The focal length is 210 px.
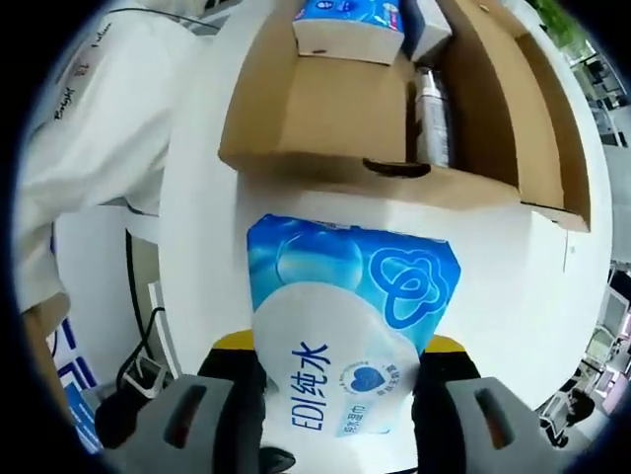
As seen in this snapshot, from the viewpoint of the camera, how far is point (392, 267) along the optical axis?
0.214 ft

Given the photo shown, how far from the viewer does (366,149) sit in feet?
0.51

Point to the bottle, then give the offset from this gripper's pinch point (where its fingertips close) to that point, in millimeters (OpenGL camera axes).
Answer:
[431, 117], offset (66, 153, 0)

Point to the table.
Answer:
(513, 286)

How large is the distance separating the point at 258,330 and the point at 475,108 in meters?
0.19

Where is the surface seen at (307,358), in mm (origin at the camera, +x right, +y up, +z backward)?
(-9, -43, -67)

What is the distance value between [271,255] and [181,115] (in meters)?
0.23

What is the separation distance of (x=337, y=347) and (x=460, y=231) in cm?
16.4

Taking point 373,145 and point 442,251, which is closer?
point 442,251

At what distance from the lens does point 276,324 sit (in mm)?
68

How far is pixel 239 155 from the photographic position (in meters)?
0.07

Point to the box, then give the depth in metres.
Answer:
(325, 118), 0.155 metres

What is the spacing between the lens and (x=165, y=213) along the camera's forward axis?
16.6 cm

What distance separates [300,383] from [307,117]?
18.6 cm

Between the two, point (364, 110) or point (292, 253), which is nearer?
point (292, 253)

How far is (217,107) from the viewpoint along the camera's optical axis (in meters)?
0.16

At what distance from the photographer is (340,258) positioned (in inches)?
2.52

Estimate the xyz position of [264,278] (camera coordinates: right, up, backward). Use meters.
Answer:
(-0.023, -0.013, -0.067)

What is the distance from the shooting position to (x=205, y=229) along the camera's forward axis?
167 millimetres
